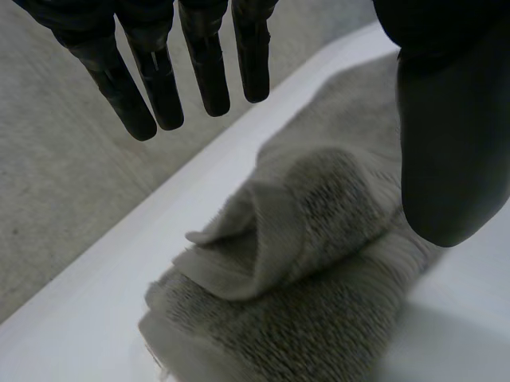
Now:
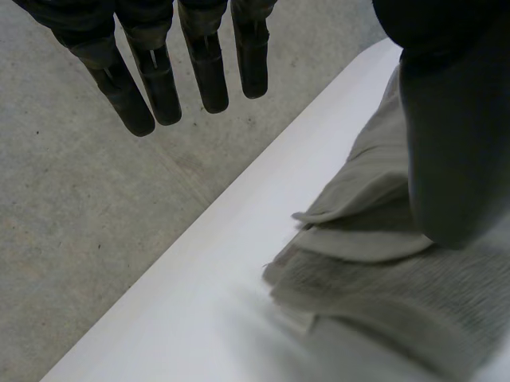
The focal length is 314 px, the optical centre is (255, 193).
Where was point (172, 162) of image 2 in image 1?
[111, 143]
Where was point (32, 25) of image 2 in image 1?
out of view
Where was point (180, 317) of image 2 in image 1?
[91, 314]
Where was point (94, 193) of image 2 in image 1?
[11, 171]
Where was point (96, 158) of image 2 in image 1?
[16, 130]
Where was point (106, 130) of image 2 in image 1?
[31, 99]
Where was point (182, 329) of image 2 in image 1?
[89, 329]
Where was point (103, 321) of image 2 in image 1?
[13, 319]
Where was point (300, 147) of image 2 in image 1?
[251, 135]
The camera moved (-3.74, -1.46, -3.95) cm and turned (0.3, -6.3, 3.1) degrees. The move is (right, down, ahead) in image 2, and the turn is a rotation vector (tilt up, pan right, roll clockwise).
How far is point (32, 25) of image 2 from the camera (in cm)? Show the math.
In image 1: out of view, so can't triangulate
Depth by eye ~ 53.6 cm
